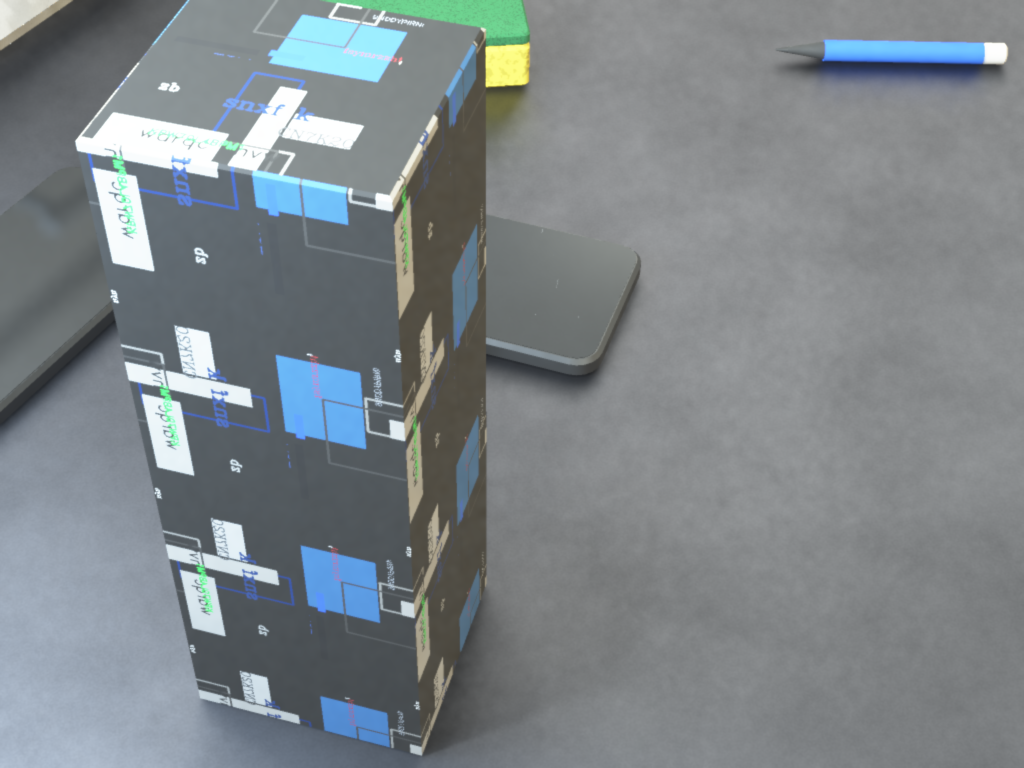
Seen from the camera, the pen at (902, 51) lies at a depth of 71.9 centimeters.
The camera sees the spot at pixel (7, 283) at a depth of 60.2 centimeters.
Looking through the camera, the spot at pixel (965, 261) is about 62.9 centimeters away.
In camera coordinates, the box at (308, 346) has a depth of 36.1 centimeters.
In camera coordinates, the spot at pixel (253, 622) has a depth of 44.6 centimeters.
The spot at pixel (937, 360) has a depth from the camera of 59.0 centimeters.
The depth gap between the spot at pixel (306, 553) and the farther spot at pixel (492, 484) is 12.9 centimeters.
